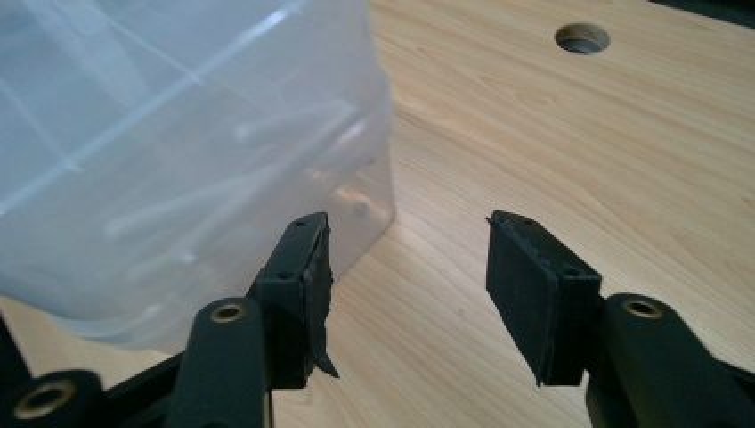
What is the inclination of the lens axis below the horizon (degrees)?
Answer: 57
